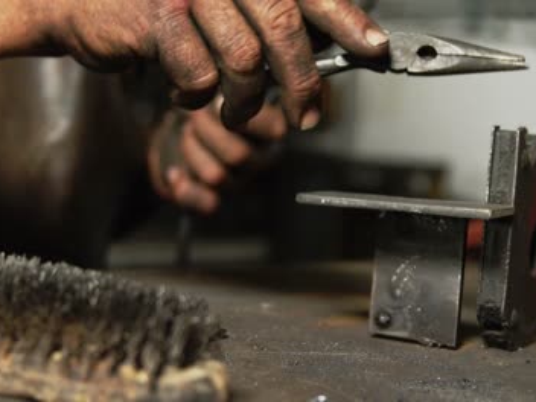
The longest visible dimension of the metal bar at pixel (x=408, y=204) is 89 millimeters.
A straight line from the metal bar at pixel (x=408, y=204) to the pliers at pixel (x=427, y=58) would be 66 millimeters long.
The camera is separated from the metal bar at pixel (x=408, y=204) by 586 millimeters.
